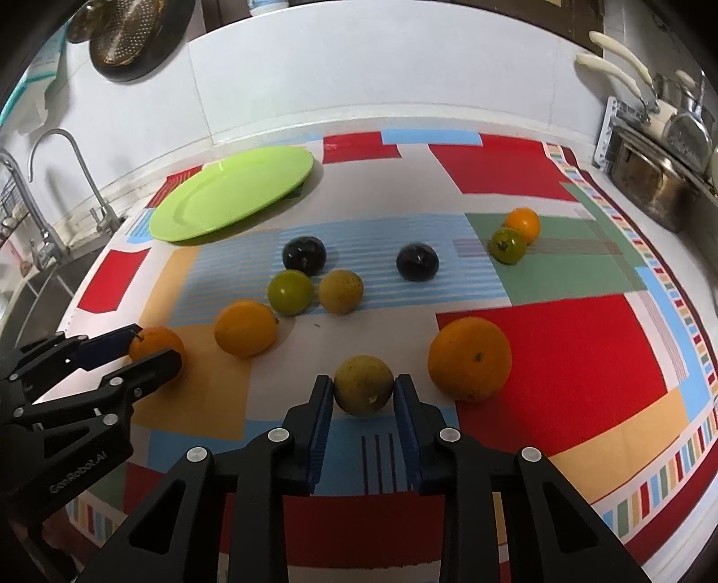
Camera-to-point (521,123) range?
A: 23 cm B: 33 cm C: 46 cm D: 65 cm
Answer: B
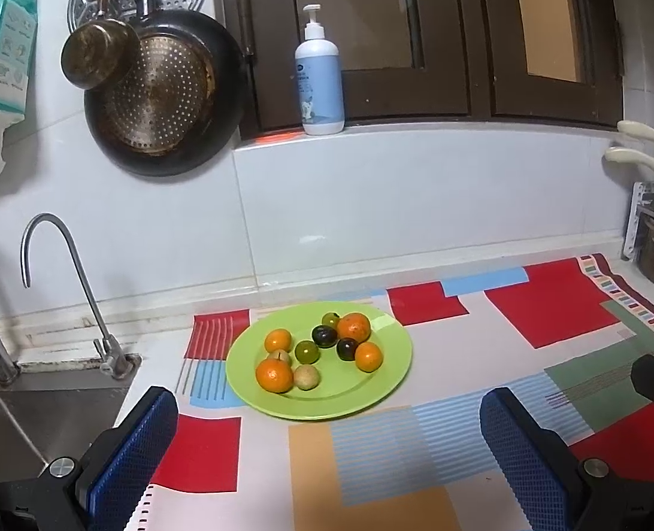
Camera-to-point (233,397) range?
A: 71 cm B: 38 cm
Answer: B
